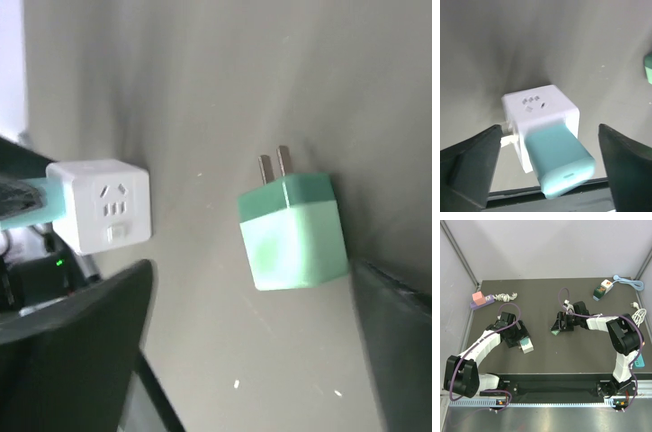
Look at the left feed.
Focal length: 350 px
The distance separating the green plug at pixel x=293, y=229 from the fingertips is 1.0 inches.
